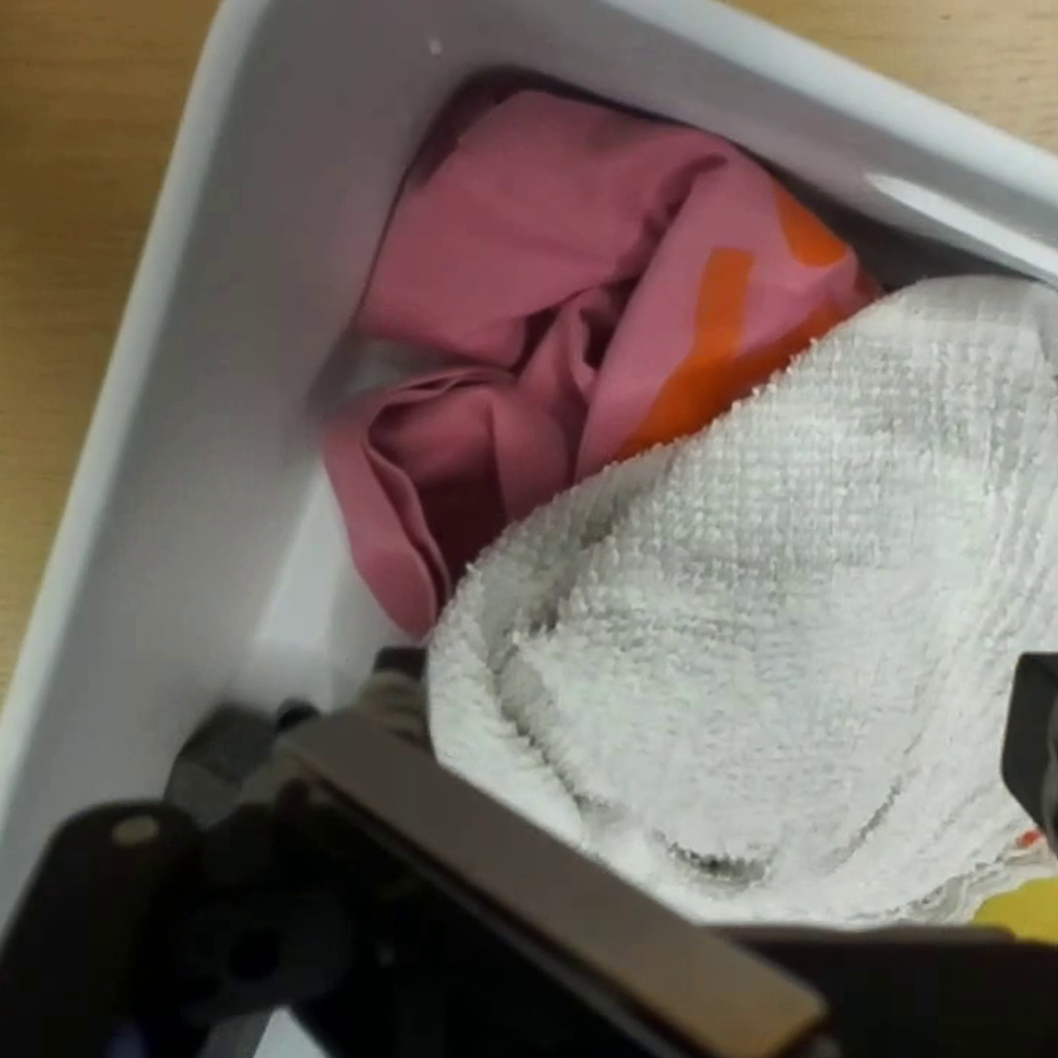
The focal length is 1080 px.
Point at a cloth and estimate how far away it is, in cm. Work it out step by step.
Position in the image: (608, 263)
Edges: (418, 164), (634, 454)
Apparent span = √((634 − 418)² + (454 − 164)²) = 362 px
Physical span ≈ 8.6 cm
Depth = focal length × physical span ÷ apparent span = 1080 × 8.6 ÷ 362 = 25.7 cm
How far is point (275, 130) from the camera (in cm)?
15.7
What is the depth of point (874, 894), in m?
0.24
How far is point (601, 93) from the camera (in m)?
0.24
